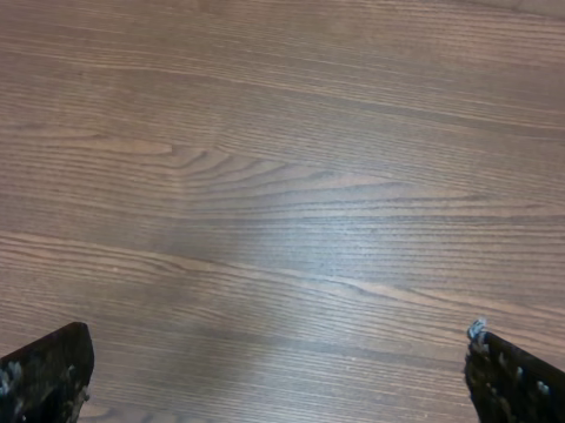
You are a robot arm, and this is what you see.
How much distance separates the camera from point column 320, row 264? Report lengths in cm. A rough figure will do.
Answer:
43 cm
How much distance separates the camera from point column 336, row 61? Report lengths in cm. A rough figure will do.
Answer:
47 cm
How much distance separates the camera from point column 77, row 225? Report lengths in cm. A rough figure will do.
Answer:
42 cm
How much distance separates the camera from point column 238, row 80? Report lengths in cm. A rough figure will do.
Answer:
46 cm
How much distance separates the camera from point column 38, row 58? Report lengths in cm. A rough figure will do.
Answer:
45 cm
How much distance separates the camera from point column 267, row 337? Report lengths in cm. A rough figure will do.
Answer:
41 cm
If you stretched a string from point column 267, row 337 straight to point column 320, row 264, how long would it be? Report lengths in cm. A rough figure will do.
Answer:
10 cm
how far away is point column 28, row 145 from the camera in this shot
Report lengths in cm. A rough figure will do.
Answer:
43 cm
